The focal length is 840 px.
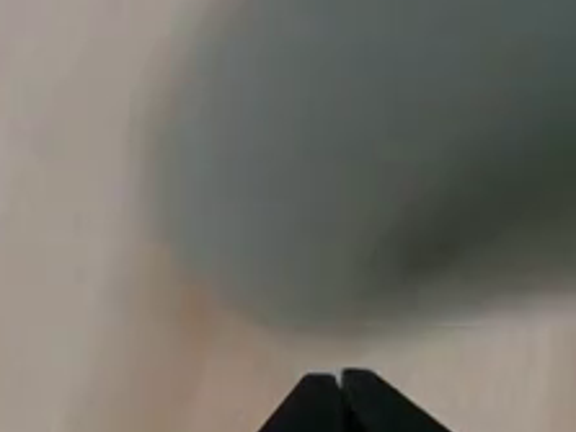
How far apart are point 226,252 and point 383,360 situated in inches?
1.56

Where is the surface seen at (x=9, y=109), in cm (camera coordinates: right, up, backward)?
(-5.4, 2.0, -16.2)

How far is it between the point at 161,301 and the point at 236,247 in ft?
0.061

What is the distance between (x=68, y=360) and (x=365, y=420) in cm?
8.7

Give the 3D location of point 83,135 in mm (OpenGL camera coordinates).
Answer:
(-41, 16, -165)

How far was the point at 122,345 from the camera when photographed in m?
0.159

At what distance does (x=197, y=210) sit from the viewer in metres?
0.168

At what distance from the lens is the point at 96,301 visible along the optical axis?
160 mm

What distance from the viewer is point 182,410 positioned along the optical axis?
16.0 centimetres

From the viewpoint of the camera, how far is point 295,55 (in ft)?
0.591

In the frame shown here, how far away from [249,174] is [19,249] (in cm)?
4.8

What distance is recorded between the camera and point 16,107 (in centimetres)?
16.3

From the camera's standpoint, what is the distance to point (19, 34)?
0.165 meters

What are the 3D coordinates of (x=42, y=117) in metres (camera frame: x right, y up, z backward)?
(-0.048, 0.019, -0.164)

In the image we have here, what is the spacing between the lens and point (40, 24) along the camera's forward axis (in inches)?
6.55

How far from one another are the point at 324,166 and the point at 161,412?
0.200ft

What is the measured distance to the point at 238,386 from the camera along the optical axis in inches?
6.42

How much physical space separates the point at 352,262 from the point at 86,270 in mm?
55
